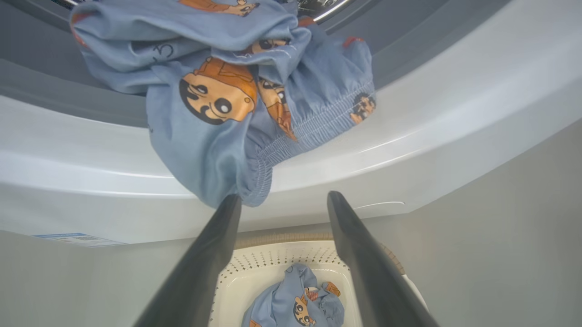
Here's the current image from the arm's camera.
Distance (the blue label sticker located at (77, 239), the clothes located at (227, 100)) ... 354 mm
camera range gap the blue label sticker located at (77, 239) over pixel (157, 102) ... 191 mm
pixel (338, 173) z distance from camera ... 217 mm
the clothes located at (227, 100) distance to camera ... 112 mm
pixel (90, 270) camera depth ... 369 mm
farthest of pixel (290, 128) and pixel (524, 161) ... pixel (524, 161)
